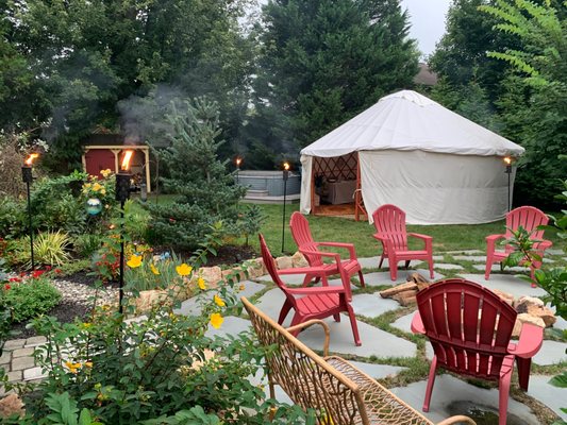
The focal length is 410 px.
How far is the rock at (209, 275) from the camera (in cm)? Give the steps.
Endpoints: (197, 273), (222, 273)
Physical size ≈ 25.5 cm
Apparent size = 222 - 197 = 25 px
Distance from the camera = focal length * physical size / apparent size = 410 * 25.5 / 25 = 418.2 cm
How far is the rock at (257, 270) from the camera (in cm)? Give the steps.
Endpoints: (246, 270), (264, 266)
Physical size ≈ 22.0 cm
Apparent size = sqrt((264 - 246)^2 + (270 - 266)^2) = 18 px
Distance from the camera = focal length * physical size / apparent size = 410 * 22.0 / 18 = 501.1 cm
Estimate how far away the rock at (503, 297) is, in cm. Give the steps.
Endpoints: (492, 289), (513, 304)
Physical size ≈ 23.3 cm
Apparent size = sqrt((513 - 492)^2 + (304 - 289)^2) = 26 px
Distance from the camera = focal length * physical size / apparent size = 410 * 23.3 / 26 = 367.4 cm
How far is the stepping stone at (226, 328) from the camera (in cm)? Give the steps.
Endpoints: (208, 327), (250, 325)
Physical size ≈ 35.0 cm
Apparent size = sqrt((250 - 208)^2 + (327 - 325)^2) = 42 px
Distance from the camera = focal length * physical size / apparent size = 410 * 35.0 / 42 = 341.7 cm
